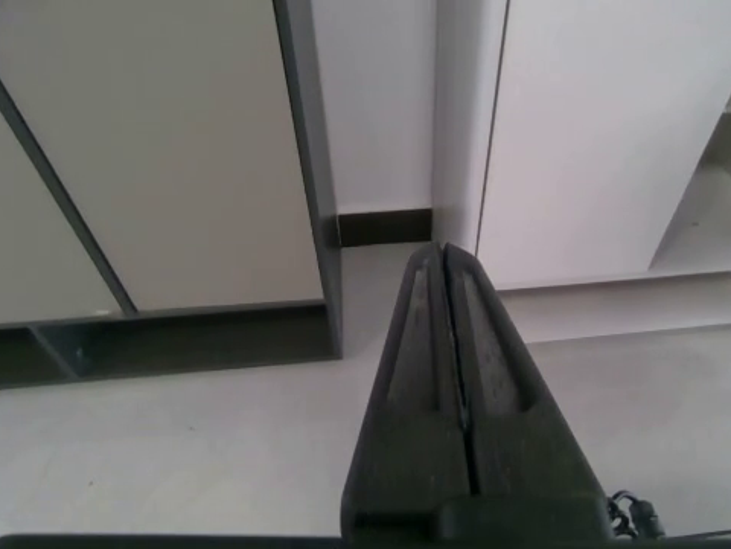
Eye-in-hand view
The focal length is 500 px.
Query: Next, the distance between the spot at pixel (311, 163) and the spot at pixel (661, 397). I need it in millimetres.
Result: About 665 millimetres.
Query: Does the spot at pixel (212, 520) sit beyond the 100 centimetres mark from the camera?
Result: Nope.
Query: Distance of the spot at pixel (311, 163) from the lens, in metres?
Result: About 0.574 metres.
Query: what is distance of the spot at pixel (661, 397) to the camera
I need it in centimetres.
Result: About 77.3 centimetres.
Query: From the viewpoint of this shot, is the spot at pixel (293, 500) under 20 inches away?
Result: Nope.
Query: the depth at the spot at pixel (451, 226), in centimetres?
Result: About 77.4 centimetres.
